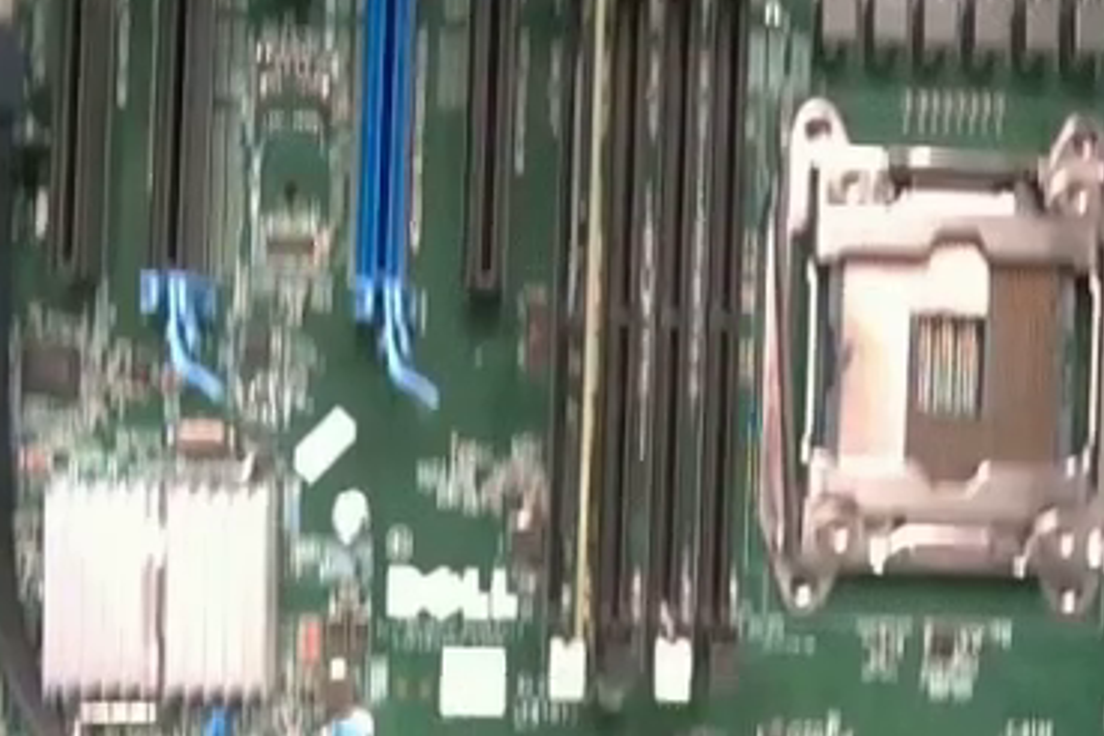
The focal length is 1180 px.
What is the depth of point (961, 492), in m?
0.24
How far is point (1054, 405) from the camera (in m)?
0.24
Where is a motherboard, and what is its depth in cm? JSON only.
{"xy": [626, 309], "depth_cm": 23.9}
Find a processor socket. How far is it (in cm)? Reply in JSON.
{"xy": [946, 321], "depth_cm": 24.1}
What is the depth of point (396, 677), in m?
0.24
